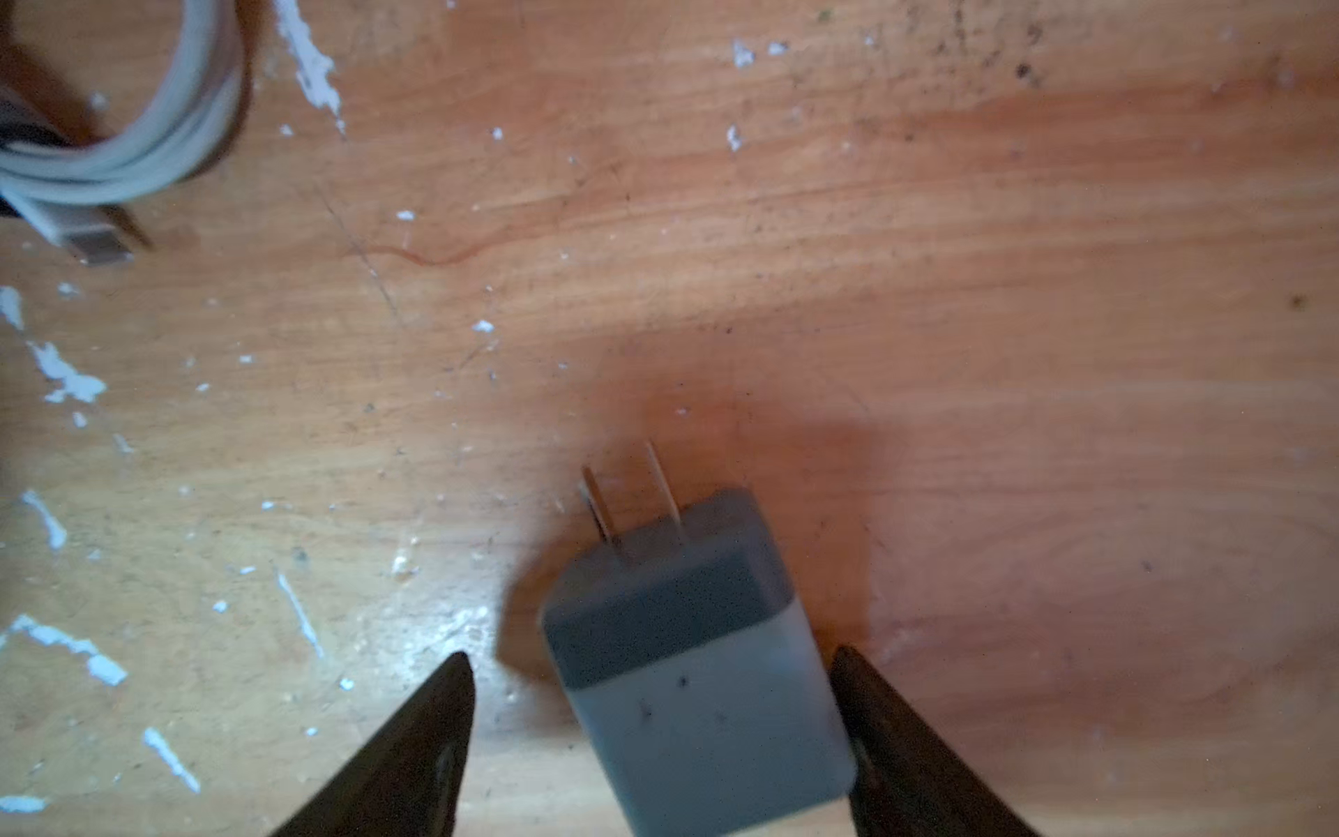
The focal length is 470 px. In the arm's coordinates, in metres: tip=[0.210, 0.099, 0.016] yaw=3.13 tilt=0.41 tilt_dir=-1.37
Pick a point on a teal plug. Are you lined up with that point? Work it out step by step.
Teal plug: at (689, 696)
Where the gripper would land: (657, 675)
Offset right in the picture ≈ 0.007 m
Offset up in the picture ≈ 0.011 m (as if seen from straight overhead; perspective puts the point's pixel below the landing spot)
Picture right, in the arm's axes = (cos(yaw), sin(yaw)) = (cos(3.13), sin(3.13)) = (-1.000, 0.012)
Picture up, in the arm's axes = (-sin(yaw), cos(yaw)) = (-0.012, -1.000)
Move = offset right · picture right + offset up · picture up = 0.007 · (-1.000, 0.012) + 0.011 · (-0.012, -1.000) = (-0.007, -0.011) m
New position = tip + move = (0.210, 0.099) + (-0.007, -0.011) = (0.203, 0.088) m
Length of the move = √((-0.007)² + (-0.011)²) = 0.013 m
Lined up (within 0.02 m)? 0.013 < 0.02, so yes
